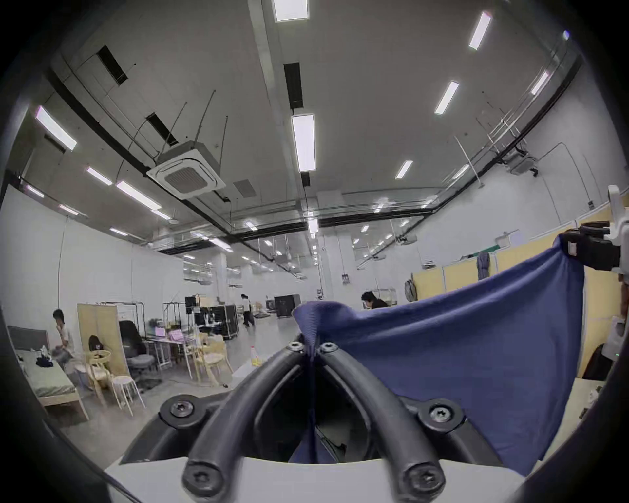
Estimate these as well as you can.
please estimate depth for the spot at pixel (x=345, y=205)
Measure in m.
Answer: 6.85 m
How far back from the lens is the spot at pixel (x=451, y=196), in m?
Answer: 5.30 m
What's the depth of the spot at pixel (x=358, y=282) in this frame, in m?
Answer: 6.53 m
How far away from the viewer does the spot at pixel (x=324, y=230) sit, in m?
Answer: 7.03 m
